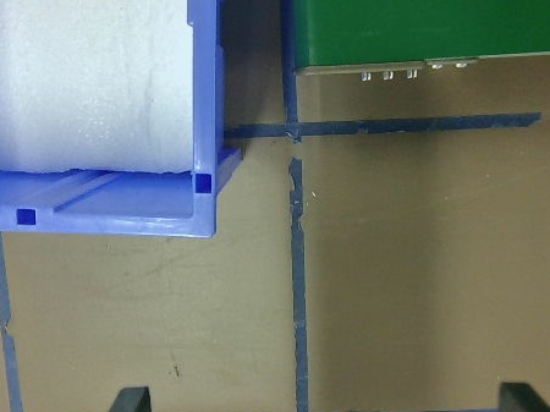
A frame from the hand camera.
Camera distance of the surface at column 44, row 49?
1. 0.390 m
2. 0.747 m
1
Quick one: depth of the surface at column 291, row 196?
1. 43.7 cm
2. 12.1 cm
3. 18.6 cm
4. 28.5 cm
1
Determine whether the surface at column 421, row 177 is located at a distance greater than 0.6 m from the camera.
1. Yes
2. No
2
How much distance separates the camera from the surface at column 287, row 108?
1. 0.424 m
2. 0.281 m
1
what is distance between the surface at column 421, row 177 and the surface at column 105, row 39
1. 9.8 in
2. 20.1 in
1
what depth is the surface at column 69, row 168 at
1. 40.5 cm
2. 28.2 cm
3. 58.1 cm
1
